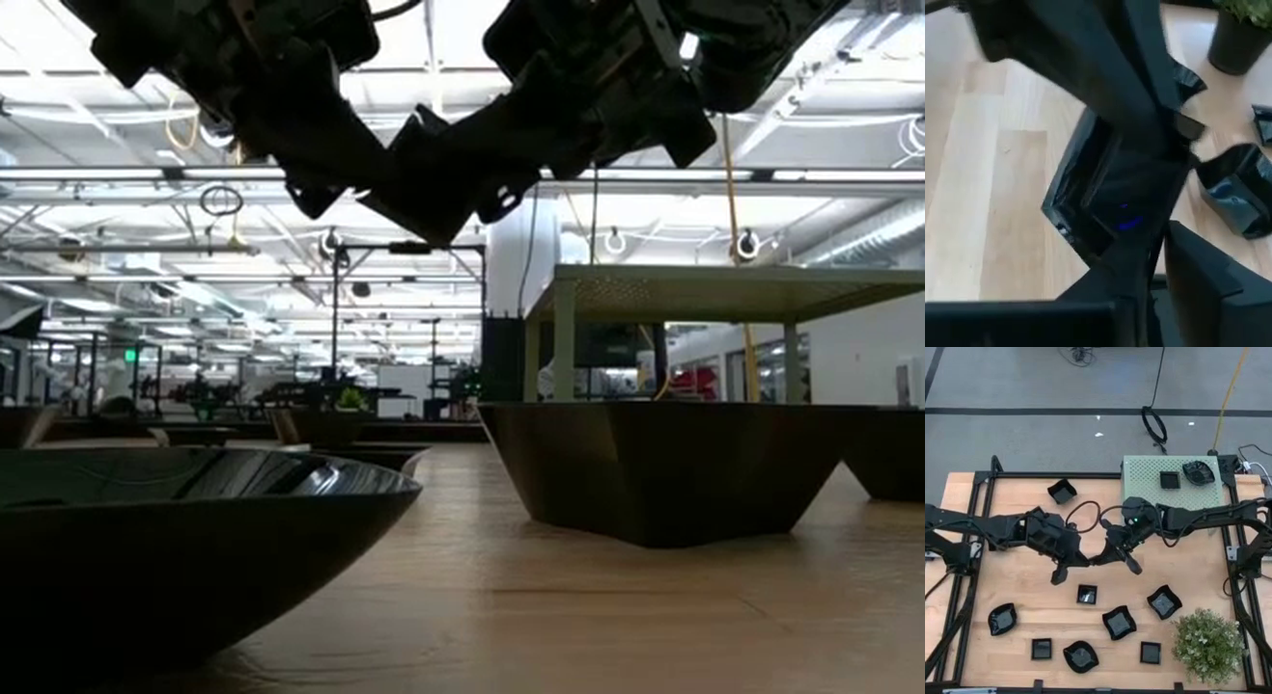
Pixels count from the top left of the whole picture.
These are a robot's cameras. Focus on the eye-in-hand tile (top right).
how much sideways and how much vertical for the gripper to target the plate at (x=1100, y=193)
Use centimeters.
left by 1.8; up by 1.0
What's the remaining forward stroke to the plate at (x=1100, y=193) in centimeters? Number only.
0.9
